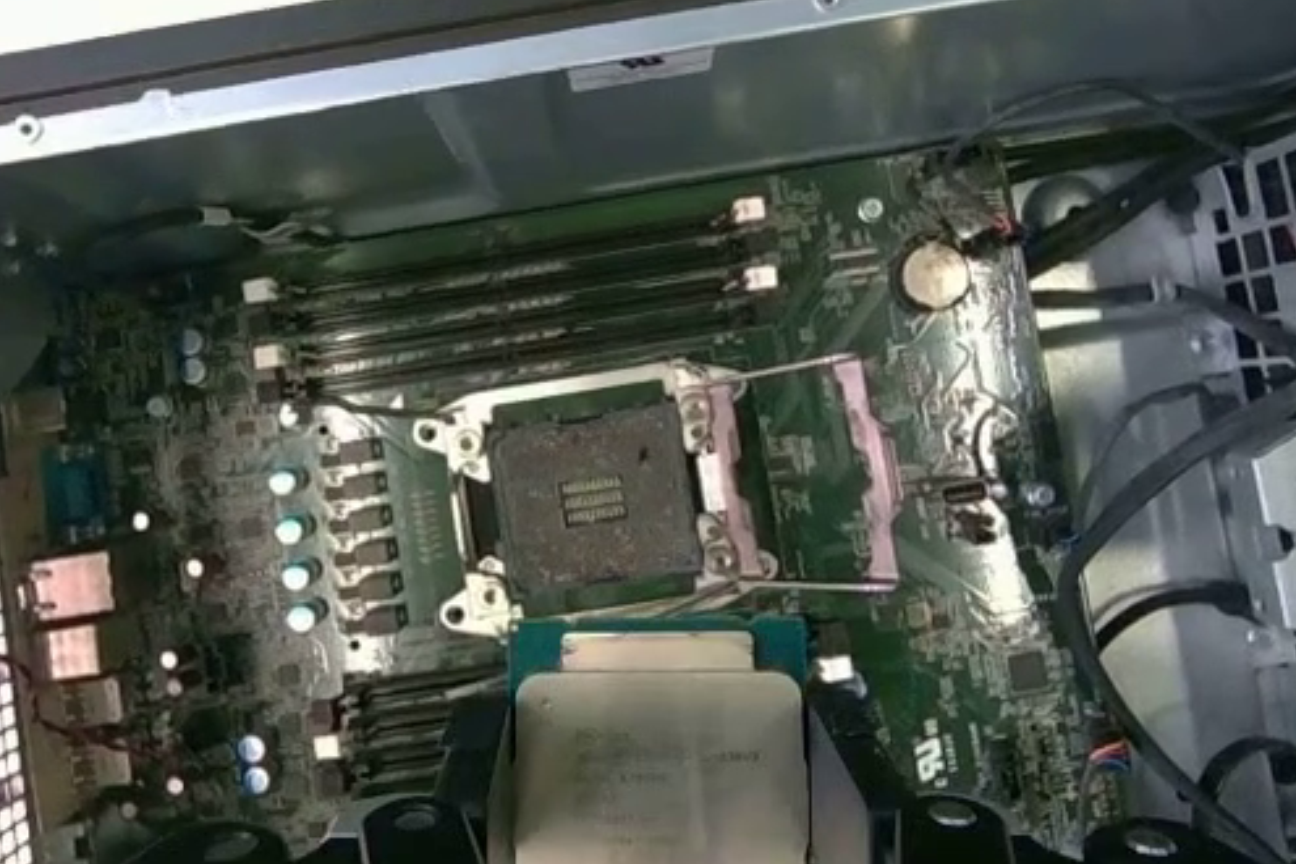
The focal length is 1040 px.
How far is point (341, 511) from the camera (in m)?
0.318
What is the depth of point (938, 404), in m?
0.318
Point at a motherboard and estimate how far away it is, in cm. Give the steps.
Position in the image: (349, 459)
Endpoints: (45, 503), (1063, 499)
Size in pixels = sqrt((1063 - 45)^2 + (503 - 499)^2) = 1018 px
Physical size: about 30.7 cm
Depth = focal length * physical size / size in pixels = 1040 * 30.7 / 1018 = 31.4 cm
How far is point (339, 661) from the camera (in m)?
0.316
